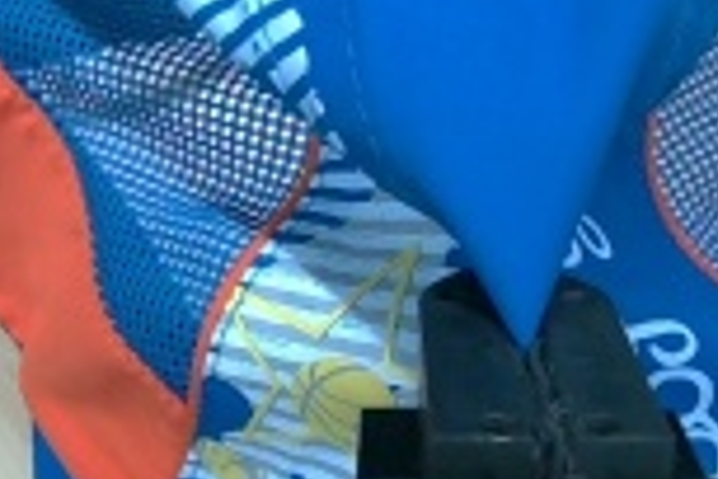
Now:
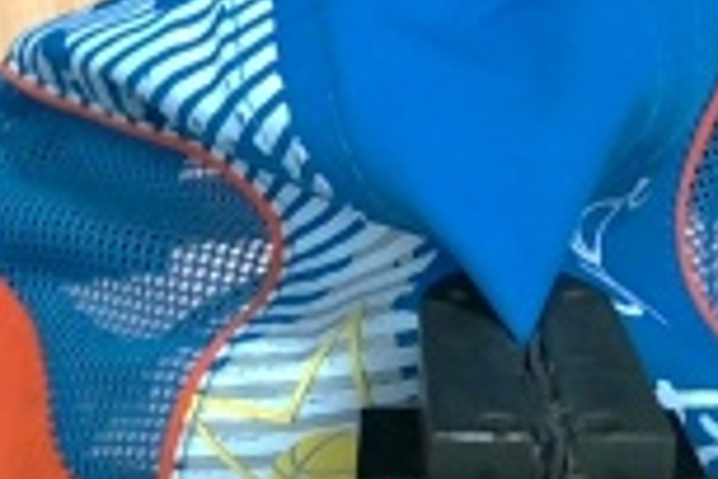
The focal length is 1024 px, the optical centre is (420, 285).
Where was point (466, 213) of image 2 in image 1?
moved
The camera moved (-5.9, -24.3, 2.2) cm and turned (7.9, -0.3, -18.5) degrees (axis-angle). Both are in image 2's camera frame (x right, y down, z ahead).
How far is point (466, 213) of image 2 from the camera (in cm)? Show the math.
Same point in image 1: it moved, so can't triangulate
Estimated depth ~ 10.3 cm
